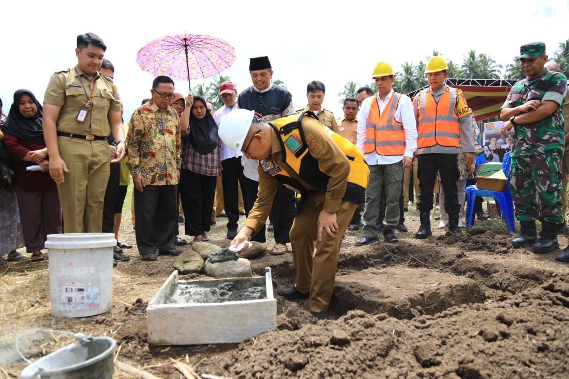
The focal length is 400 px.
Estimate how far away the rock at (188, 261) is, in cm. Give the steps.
Edges: (173, 261), (204, 261)
Real size ≈ 33.2 cm
Size in the image = 204 - 173 = 31 px
Depth = focal length · real size / size in the image = 400 · 33.2 / 31 = 428.4 cm
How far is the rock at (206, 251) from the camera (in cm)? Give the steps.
Edges: (191, 246), (221, 249)
Real size ≈ 35.2 cm
Size in the image = √((221 - 191)² + (249 - 246)²) = 30 px
Depth = focal length · real size / size in the image = 400 · 35.2 / 30 = 469.3 cm
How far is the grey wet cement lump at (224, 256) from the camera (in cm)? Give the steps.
Edges: (206, 259), (237, 255)
Real size ≈ 26.5 cm
Size in the image = √((237 - 206)² + (259 - 255)²) = 31 px
Depth = focal length · real size / size in the image = 400 · 26.5 / 31 = 341.9 cm
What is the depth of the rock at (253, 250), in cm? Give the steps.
Edges: (238, 253), (265, 253)
Real size ≈ 31.8 cm
Size in the image = 265 - 238 = 27 px
Depth = focal length · real size / size in the image = 400 · 31.8 / 27 = 471.1 cm
